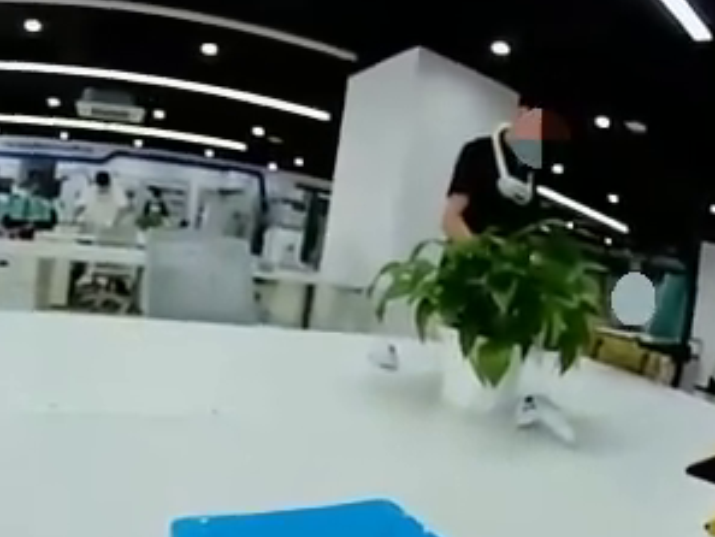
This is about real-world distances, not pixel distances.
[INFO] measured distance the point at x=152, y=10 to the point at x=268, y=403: 144 inches
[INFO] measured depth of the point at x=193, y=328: 42 inches
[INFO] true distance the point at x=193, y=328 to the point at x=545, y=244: 29 inches
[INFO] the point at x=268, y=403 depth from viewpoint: 26 inches
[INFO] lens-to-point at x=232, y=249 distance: 78 inches
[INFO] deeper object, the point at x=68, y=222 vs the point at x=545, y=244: the point at x=68, y=222
